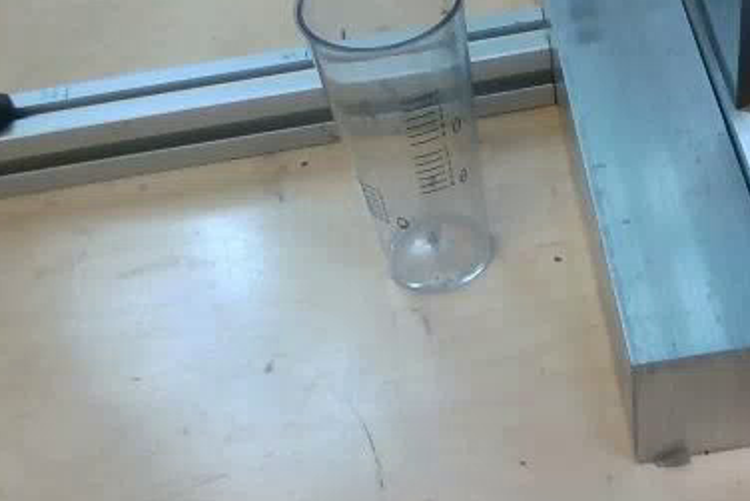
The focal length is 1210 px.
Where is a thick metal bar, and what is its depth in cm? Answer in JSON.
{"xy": [695, 300], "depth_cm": 36.6}
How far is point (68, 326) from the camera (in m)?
0.459
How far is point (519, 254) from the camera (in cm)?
45.8
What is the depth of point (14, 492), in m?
0.412
